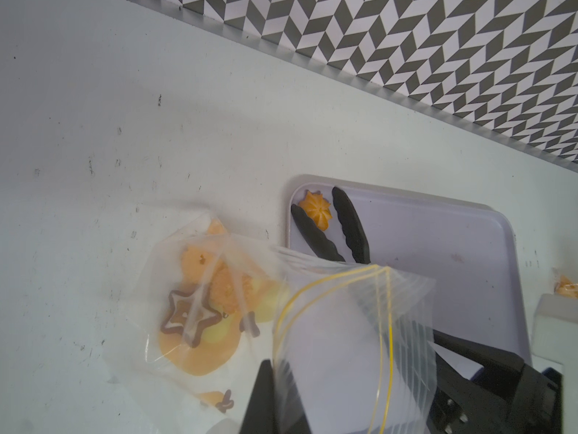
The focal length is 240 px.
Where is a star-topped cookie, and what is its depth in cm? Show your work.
Position in the image: (185, 303)
Endpoints: (169, 302), (214, 324)
Size in the image = sqrt((214 - 169)^2 + (324 - 302)^2) = 50 px
Physical size: about 4.9 cm
Distance = focal length * physical size / size in the image = 240 * 4.9 / 50 = 23.5 cm
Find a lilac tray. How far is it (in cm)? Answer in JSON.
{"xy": [444, 239], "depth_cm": 37.2}
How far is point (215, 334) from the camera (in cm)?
24.3
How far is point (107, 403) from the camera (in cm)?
21.4
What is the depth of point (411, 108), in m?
0.410
